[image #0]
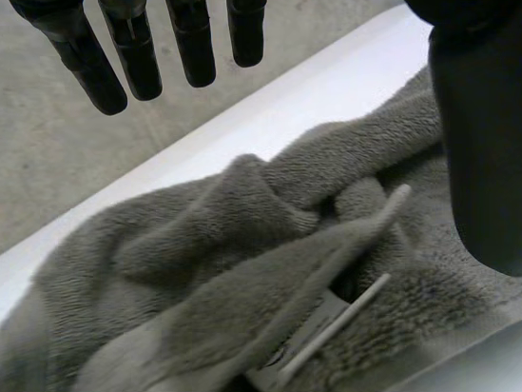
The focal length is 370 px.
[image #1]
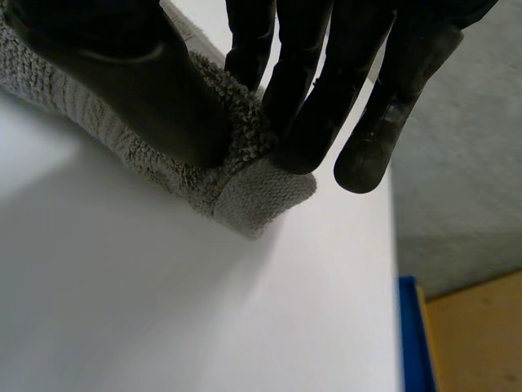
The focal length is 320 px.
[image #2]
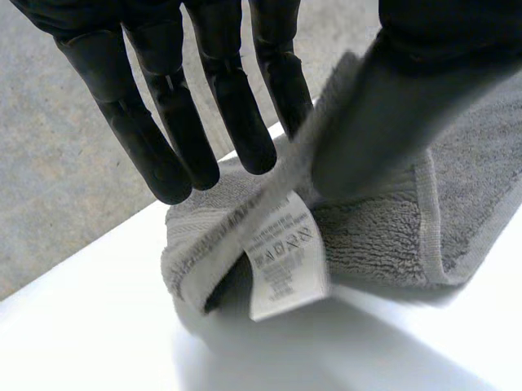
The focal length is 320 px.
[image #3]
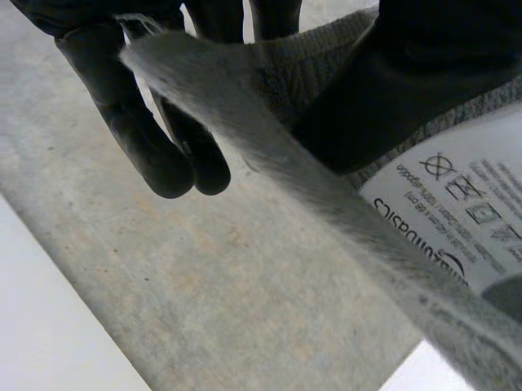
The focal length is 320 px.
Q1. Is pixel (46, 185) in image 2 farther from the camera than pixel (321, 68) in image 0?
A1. No

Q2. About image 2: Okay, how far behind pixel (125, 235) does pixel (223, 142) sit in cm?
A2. 18.4

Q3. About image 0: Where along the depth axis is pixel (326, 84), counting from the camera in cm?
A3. 60.1

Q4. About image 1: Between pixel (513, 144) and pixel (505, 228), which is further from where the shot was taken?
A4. pixel (505, 228)

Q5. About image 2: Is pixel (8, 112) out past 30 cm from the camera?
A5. Yes

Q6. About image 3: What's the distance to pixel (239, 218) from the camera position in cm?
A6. 68.7

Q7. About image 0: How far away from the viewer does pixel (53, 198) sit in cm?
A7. 63.0

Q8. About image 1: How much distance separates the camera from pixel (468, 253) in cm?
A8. 78.5

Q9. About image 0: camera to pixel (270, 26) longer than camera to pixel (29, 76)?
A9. Yes

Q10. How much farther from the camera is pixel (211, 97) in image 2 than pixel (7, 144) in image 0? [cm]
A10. 10.2

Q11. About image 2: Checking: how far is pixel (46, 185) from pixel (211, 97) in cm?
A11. 35.7

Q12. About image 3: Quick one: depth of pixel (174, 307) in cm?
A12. 64.8

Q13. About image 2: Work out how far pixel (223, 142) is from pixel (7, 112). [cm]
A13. 38.4

